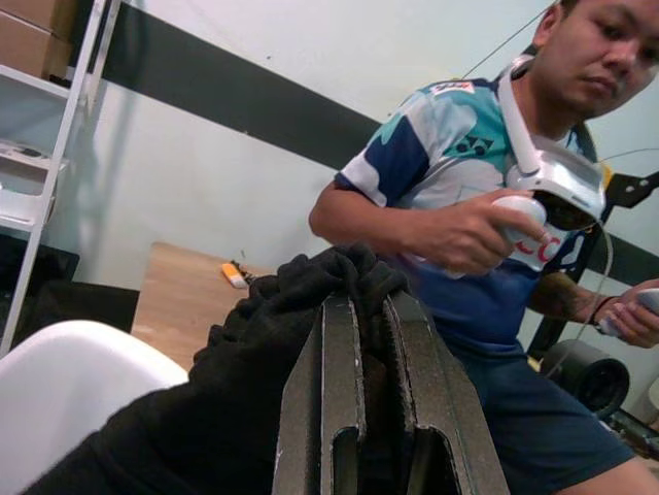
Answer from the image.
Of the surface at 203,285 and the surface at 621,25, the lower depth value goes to the surface at 621,25.
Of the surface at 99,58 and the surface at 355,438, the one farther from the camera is the surface at 99,58.
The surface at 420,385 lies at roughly 7.1 cm from the camera.
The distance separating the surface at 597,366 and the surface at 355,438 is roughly 100.1 cm.
